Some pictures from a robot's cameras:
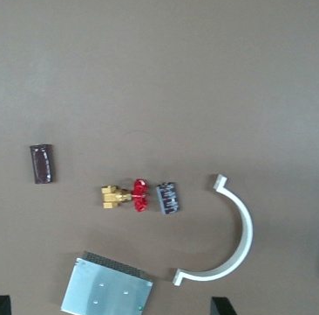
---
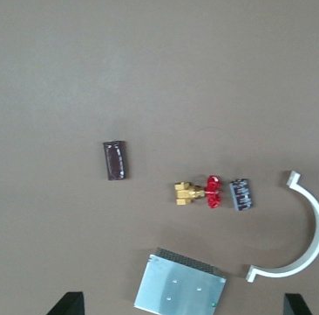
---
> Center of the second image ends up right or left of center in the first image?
left
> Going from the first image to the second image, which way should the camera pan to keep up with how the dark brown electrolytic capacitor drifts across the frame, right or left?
right
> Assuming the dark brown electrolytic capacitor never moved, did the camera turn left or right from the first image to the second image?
left
